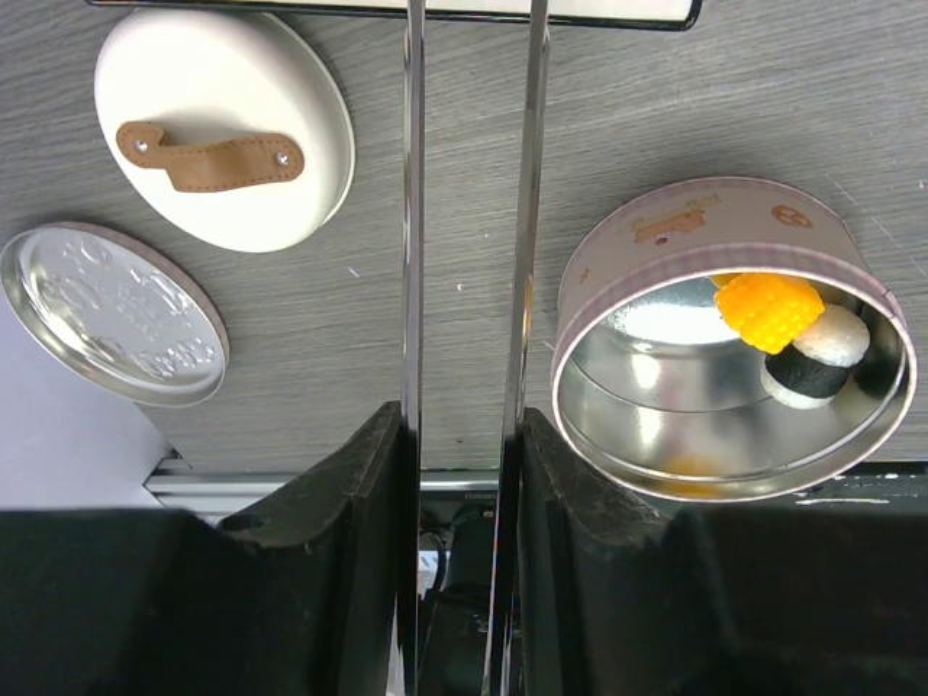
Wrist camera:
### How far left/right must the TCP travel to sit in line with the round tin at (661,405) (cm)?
right 10.9

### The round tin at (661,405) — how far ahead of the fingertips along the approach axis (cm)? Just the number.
9.2

